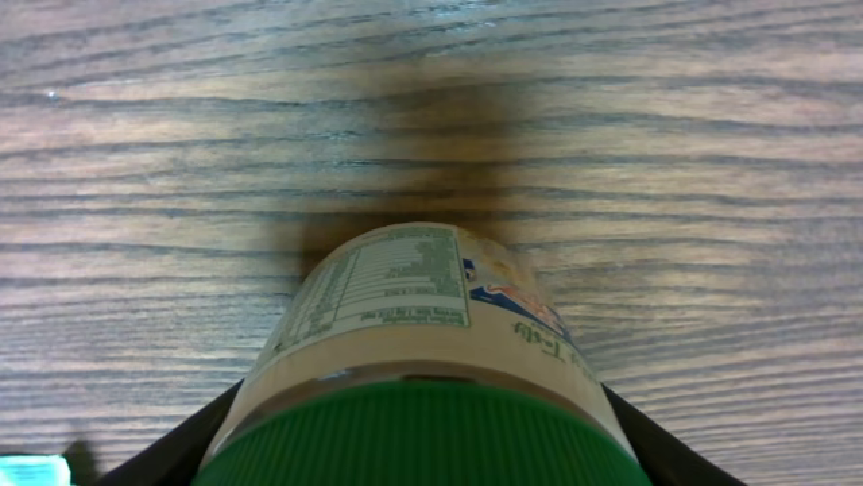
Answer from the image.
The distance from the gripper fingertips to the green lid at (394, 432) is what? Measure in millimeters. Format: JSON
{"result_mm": 45}
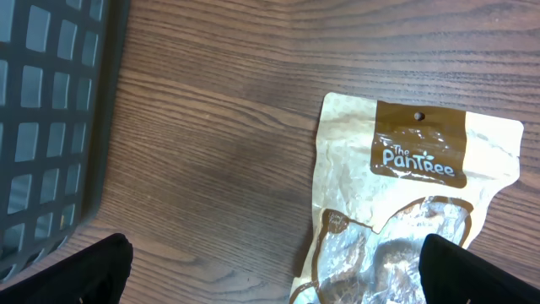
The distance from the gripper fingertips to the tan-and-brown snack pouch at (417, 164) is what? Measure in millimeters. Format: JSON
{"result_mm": 162}
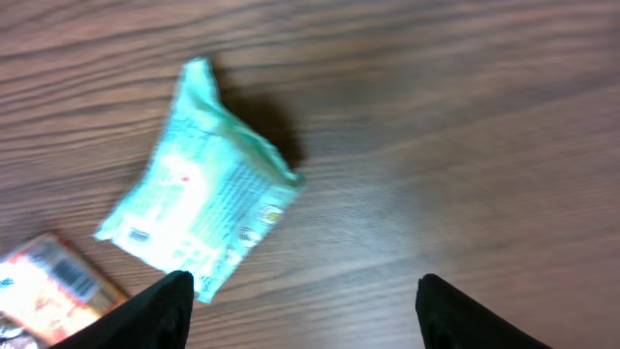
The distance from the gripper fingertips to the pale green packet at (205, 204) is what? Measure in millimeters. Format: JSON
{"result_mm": 81}
